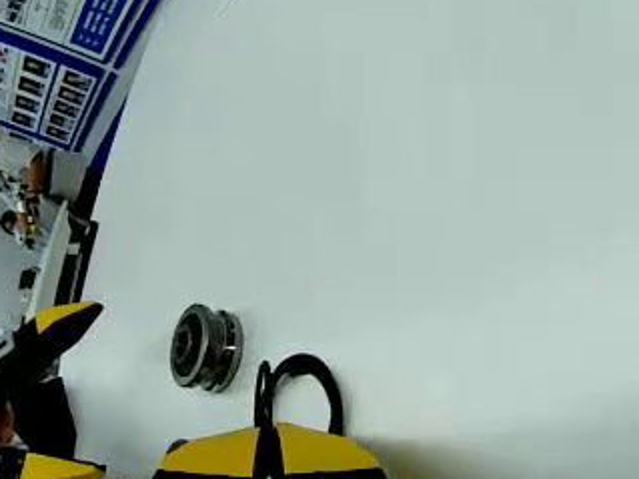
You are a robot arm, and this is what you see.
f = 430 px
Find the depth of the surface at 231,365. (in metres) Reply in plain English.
The depth of the surface at 231,365 is 0.185 m.
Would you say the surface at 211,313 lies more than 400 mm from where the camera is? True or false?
False
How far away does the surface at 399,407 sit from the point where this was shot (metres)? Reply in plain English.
The z-distance from the camera to the surface at 399,407 is 0.115 m.
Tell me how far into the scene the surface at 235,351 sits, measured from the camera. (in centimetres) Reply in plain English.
The distance between the lens and the surface at 235,351 is 18.6 cm.
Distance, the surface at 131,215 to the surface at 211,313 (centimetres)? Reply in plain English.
From the surface at 131,215 to the surface at 211,313 it is 32.0 cm.
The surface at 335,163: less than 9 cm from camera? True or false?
False
